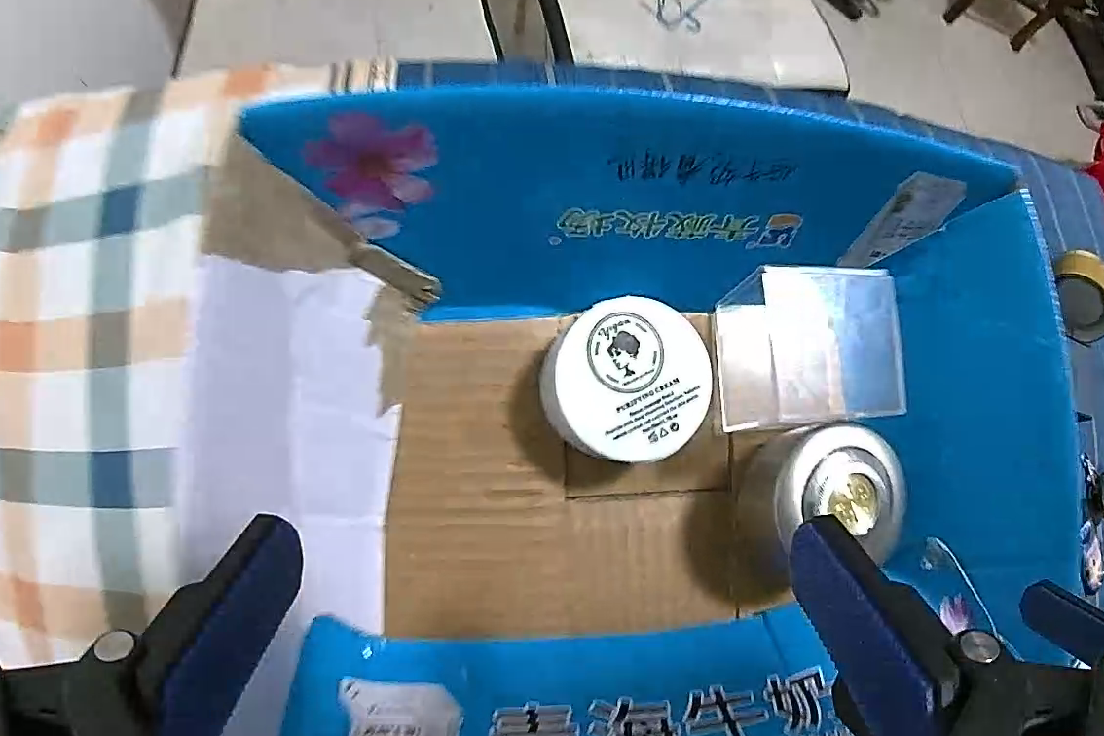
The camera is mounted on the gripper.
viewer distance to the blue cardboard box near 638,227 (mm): 258
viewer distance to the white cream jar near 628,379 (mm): 247
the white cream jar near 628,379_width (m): 0.075
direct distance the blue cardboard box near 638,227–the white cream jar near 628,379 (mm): 67
